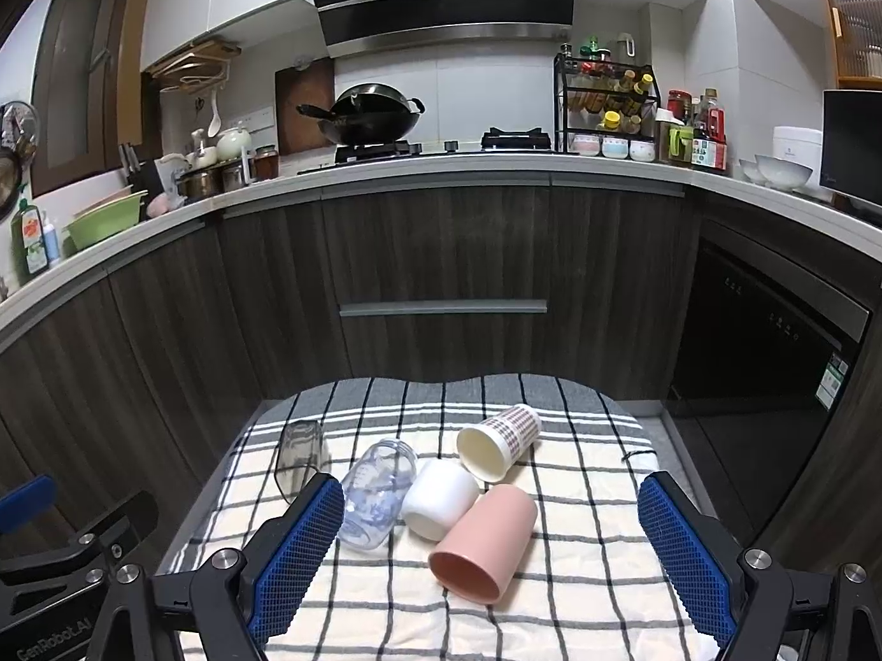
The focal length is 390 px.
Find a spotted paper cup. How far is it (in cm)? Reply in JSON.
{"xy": [499, 440], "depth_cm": 43.1}
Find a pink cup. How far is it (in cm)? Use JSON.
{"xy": [485, 542], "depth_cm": 31.1}
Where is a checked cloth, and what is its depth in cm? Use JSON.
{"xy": [460, 651], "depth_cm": 27.8}
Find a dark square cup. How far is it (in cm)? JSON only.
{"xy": [300, 454], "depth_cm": 41.1}
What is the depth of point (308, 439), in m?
0.43
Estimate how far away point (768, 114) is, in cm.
71.9
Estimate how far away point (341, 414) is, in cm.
57.2
